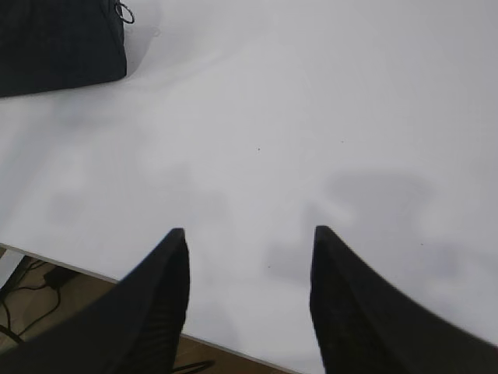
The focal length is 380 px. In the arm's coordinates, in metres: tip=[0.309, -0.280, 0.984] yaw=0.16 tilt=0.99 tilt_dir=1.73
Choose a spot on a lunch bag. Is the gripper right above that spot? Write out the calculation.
Lunch bag: pixel (58, 43)
Spot straight below the gripper: (242, 353)
Offset right in the picture ≈ -0.203 m
Offset up in the picture ≈ 0.315 m
Picture right, in the arm's axes = (cos(yaw), sin(yaw)) = (cos(0.16), sin(0.16)) = (0.987, 0.159)
Picture up, in the arm's axes = (-sin(yaw), cos(yaw)) = (-0.159, 0.987)
Move = offset right · picture right + offset up · picture up = -0.203 · (0.987, 0.159) + 0.315 · (-0.159, 0.987) = (-0.250, 0.279) m
Target = tip + move = (0.309, -0.280) + (-0.250, 0.279) = (0.059, -0.001) m
Distance to move = √((-0.250)² + 0.279²) = 0.375 m
Lined up (within 0.02 m)? 0.375 ≥ 0.02, so no
